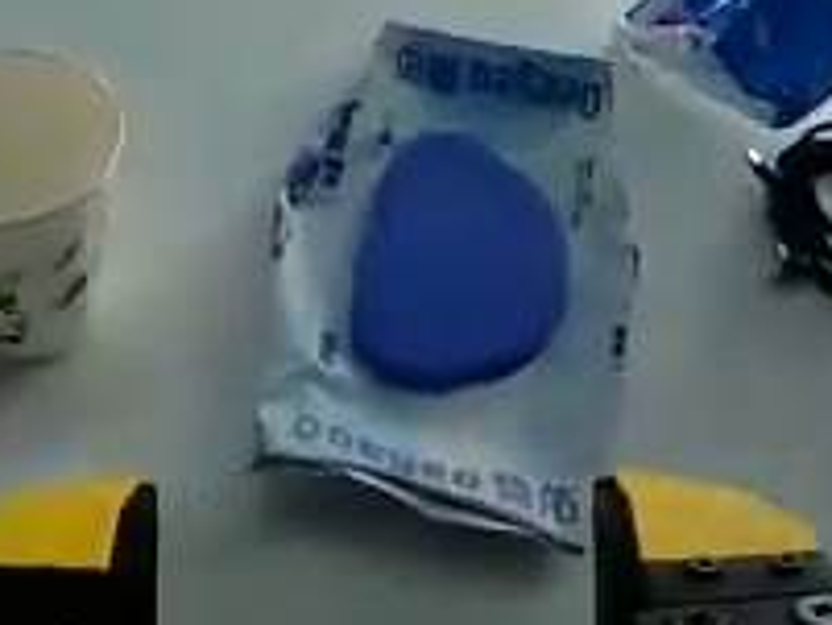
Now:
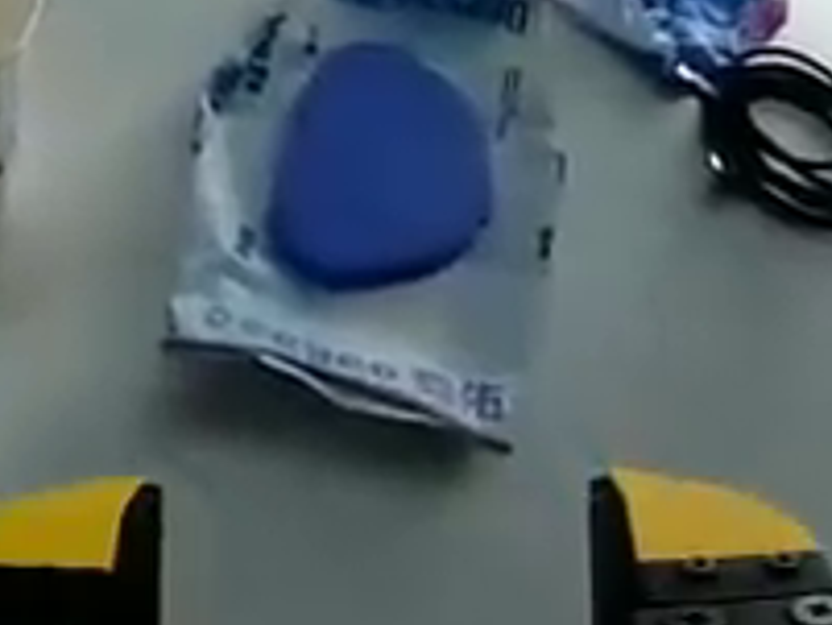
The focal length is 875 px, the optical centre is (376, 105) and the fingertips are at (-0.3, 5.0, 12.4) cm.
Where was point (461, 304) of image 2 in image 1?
[538, 405]
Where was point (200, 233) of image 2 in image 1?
[285, 342]
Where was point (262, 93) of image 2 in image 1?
[339, 187]
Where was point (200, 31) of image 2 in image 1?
[273, 116]
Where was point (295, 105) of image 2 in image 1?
[373, 200]
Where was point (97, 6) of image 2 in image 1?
[168, 89]
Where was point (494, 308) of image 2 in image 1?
[570, 409]
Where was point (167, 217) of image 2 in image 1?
[251, 323]
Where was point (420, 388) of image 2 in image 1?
[500, 495]
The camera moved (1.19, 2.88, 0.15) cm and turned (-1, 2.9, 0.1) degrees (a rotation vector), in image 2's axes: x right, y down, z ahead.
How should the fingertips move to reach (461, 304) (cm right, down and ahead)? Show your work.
Same point in image 1: (538, 405)
Lens distortion: too large to triangulate
Depth ~ 26.6 cm
Right of the camera ~ 2.6 cm
Down from the camera ~ 6.2 cm
From the fingertips = (right, down, depth) - fingertips = (2.6, 6.2, 26.6) - (-0.3, 5.0, 12.4) = (2.9, 1.2, 14.2) cm
Would closing now pinch that exact spot? no
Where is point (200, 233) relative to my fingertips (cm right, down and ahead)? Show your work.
Same point in image 1: (285, 342)
Lens distortion: small
With the camera's turn undone = (285, 342) rotated by (1, -2.9, -0.1) degrees = (241, 327)
Disparity in y = 327 - 233 = 94 px
Pixels from centre = 327 - 105 = 222 px
Depth = (focal length * move down - pixels from centre * move ahead) / disparity = (875 * 2.88 - 222 * 0.15) / 94 = (2520 - 33.3) / 94 = 2486.7 / 94 = 26.5 cm
Right of the camera = (x - centre x) * depth / focal length = (200 - 376) * 26.5 / 875 = -5.3 cm
Down from the camera = (y - centre y) * depth / focal length = (233 - 105) * 26.5 / 875 = 3.9 cm
From the fingertips = (right, down, depth) - fingertips = (-5.3, 3.9, 26.5) - (-0.3, 5.0, 12.4) = (-5.0, -1.1, 14.1) cm
Would closing now pinch that exact spot? no
